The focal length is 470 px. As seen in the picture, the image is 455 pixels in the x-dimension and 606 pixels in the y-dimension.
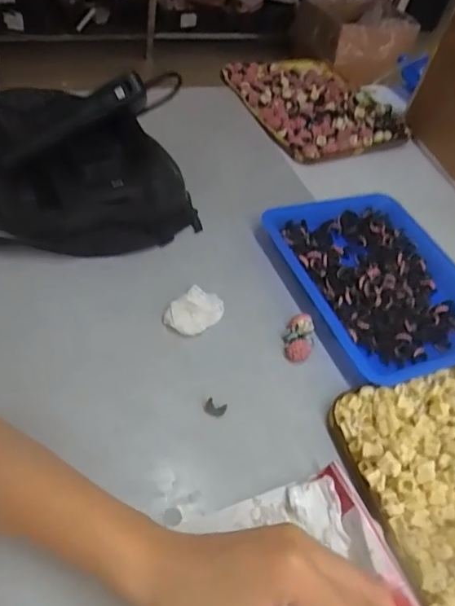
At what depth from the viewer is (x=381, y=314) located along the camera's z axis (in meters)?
0.44

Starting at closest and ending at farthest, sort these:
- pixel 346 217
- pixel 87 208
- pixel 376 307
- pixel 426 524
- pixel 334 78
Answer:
pixel 426 524
pixel 87 208
pixel 376 307
pixel 346 217
pixel 334 78

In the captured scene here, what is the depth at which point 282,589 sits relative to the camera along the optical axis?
21.6 centimetres

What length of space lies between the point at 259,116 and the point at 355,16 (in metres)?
2.09

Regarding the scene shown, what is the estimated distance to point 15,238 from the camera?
421mm

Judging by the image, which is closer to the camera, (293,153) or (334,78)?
(293,153)

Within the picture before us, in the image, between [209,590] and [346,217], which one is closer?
[209,590]

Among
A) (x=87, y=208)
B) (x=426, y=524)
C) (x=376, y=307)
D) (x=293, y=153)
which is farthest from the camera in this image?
(x=293, y=153)

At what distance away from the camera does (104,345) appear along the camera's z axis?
378 mm

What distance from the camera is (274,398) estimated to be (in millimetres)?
389

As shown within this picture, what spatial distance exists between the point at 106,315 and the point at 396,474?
0.831 ft

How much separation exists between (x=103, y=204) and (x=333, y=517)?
310mm

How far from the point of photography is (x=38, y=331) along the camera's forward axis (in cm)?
37.1

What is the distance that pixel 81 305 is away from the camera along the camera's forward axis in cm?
39.9

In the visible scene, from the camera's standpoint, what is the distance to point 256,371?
15.70 inches

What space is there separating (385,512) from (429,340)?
179mm

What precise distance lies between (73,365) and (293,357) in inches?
7.09

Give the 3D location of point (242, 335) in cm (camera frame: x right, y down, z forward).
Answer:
(1.2, 2.8, 41.2)

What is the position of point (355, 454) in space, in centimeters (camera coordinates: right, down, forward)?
(9.4, 11.3, 35.5)

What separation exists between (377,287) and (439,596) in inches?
9.87

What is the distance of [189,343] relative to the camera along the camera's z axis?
39.9 cm

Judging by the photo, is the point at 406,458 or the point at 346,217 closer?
the point at 406,458

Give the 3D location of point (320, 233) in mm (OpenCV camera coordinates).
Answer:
(97, -73, 506)
